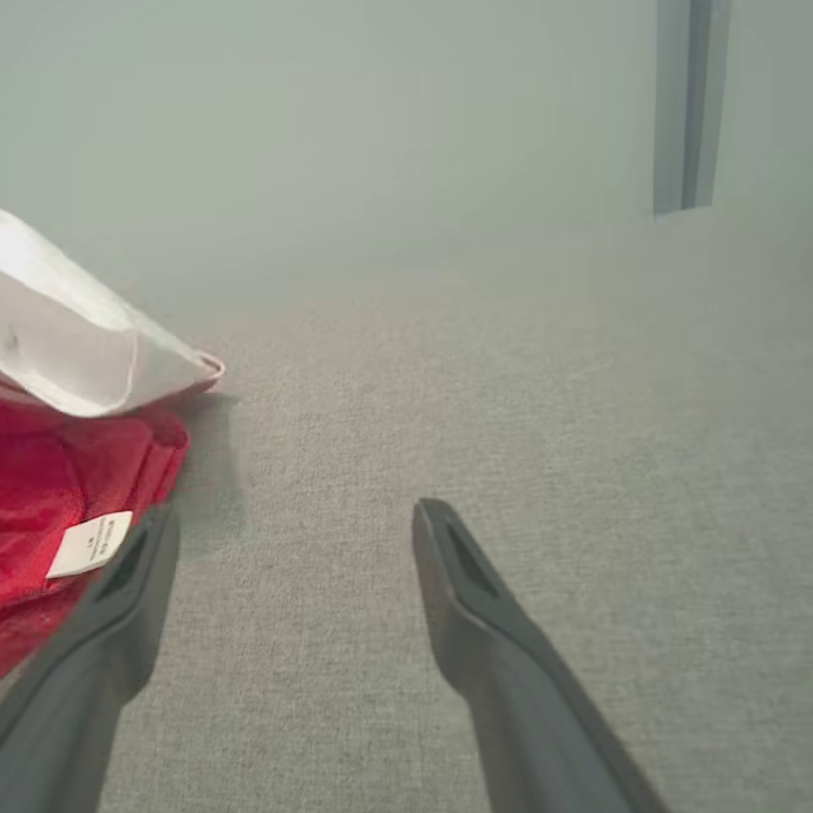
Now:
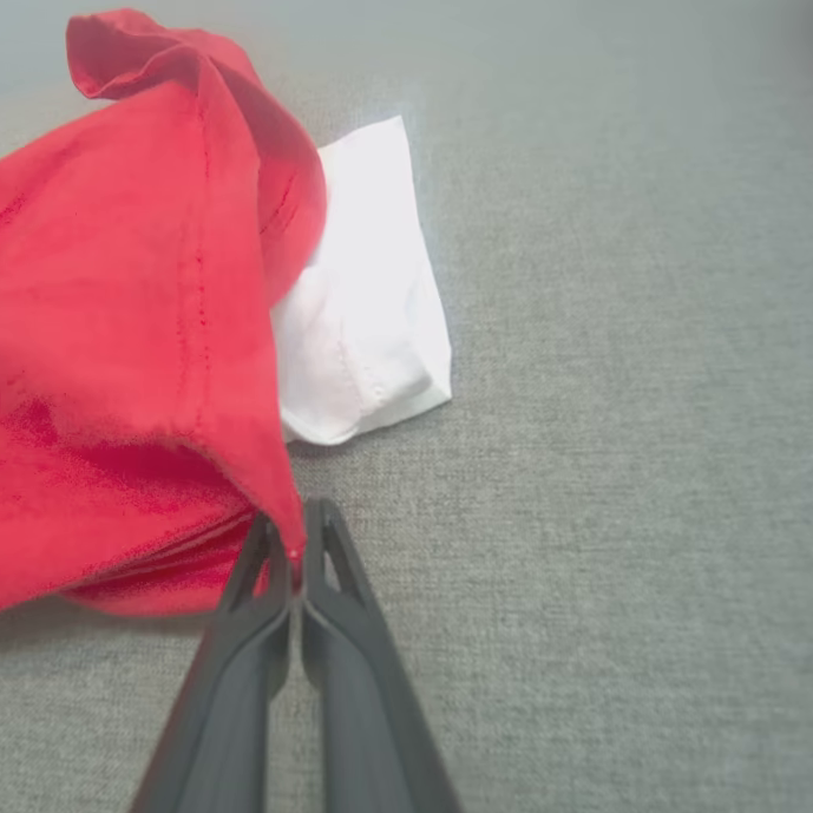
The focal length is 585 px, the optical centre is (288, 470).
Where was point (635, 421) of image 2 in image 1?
[801, 615]
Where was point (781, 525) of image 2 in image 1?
out of view
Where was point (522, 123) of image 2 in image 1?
[638, 359]
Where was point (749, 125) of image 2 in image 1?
out of view
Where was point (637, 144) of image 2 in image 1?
[742, 377]
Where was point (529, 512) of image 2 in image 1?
[729, 693]
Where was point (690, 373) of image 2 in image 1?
out of view
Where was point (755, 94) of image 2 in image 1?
out of view
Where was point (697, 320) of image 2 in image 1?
out of view
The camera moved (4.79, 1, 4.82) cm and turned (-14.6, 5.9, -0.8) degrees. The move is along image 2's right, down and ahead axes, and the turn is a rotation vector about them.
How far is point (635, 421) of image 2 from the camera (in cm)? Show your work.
In image 1: (801, 615)
Lens distortion: too large to triangulate
Depth by eye ≈ 12.7 cm
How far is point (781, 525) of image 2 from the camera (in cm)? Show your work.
In image 1: out of view, so can't triangulate
Depth by eye ≈ 11.0 cm
